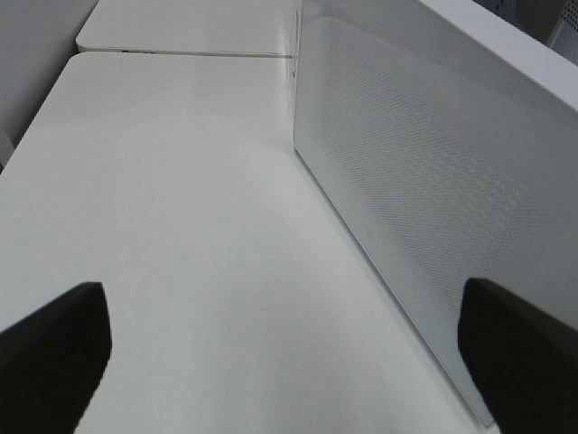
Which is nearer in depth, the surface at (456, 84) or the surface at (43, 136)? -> the surface at (456, 84)
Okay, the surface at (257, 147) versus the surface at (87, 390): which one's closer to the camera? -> the surface at (87, 390)
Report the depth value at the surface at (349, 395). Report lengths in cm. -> about 33.2 centimetres
